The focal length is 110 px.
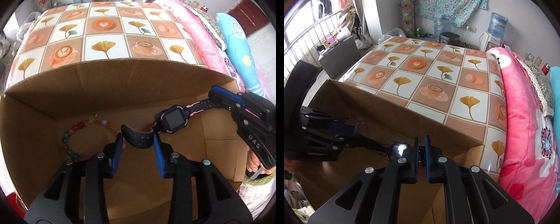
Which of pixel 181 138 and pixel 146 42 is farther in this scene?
pixel 146 42

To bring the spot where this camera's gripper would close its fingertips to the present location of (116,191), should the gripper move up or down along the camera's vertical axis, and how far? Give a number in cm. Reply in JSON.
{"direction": "down", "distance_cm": 9.7}

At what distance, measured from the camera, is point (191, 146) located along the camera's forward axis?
0.195 m

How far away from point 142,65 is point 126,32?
0.712 ft

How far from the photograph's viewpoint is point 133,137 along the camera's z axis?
112mm

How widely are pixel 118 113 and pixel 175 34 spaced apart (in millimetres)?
300

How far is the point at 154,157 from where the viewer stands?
16.5cm

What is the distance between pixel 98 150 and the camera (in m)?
0.140

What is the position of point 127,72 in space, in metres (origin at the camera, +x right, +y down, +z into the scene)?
(-0.009, -0.029, 0.078)

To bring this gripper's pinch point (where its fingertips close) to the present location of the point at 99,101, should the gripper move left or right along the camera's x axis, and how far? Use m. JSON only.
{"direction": "left", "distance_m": 0.046}

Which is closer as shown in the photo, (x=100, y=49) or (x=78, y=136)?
(x=78, y=136)

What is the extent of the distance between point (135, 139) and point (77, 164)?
65mm

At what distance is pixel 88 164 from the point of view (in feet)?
0.209

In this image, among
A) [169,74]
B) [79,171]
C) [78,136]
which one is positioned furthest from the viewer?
[78,136]

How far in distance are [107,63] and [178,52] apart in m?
0.257

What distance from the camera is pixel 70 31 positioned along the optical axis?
166 mm

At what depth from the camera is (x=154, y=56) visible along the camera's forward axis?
0.218 m

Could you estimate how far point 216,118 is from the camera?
0.586 feet

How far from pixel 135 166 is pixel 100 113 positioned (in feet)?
0.329

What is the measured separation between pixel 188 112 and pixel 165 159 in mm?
123

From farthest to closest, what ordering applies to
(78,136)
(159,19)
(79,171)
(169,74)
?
(159,19)
(78,136)
(169,74)
(79,171)

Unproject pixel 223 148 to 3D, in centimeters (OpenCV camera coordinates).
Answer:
(18.2, 8.3, 16.1)

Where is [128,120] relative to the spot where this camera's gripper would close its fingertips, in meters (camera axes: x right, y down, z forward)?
(-0.015, -0.018, 0.035)

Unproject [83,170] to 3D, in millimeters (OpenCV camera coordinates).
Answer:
(-42, 46, 63)

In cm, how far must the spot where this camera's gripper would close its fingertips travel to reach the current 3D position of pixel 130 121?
4.1

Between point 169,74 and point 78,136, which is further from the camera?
point 78,136

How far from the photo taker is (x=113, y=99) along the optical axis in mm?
125
